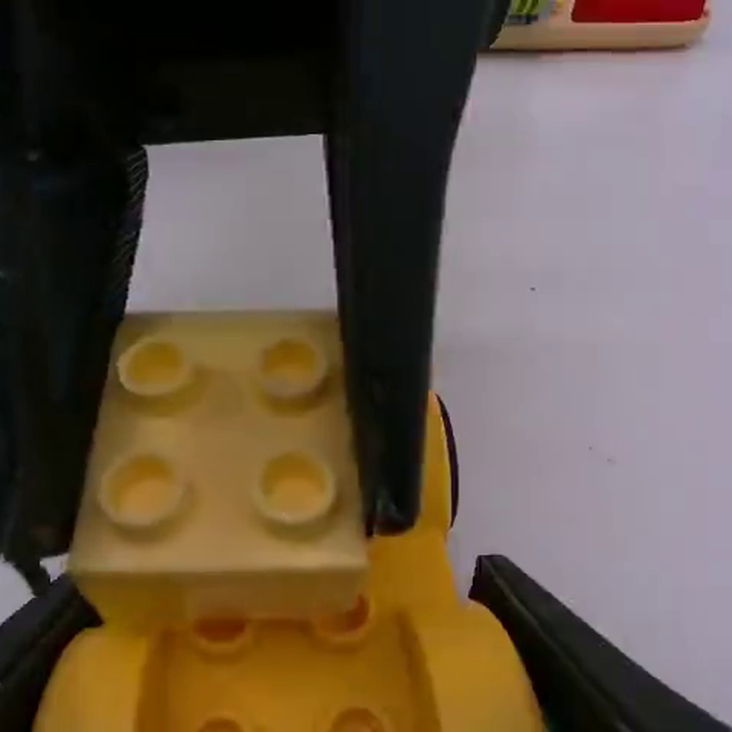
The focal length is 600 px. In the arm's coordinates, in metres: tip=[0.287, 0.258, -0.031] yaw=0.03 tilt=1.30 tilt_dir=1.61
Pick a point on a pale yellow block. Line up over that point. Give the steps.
Pale yellow block: at (226, 420)
Where the gripper would land: (300, 592)
Gap right in the picture: about -0.008 m
Gap up in the picture: about 0.002 m
Picture right, in the arm's axes = (cos(yaw), sin(yaw)) = (cos(0.03), sin(0.03)) = (1.000, 0.030)
Picture up, in the arm's axes = (-sin(yaw), cos(yaw)) = (-0.030, 1.000)
Move = gap right * picture right + gap up * picture up = -0.008 * (1.000, 0.030) + 0.002 * (-0.030, 1.000) = (-0.008, 0.002) m
Target = tip + move = (0.287, 0.258) + (-0.008, 0.002) = (0.279, 0.260) m
Distance to move = sqrt((-0.008)^2 + 0.002^2) = 0.008 m
Lined up before the move (within 0.02 m)? 0.008 < 0.02, so yes
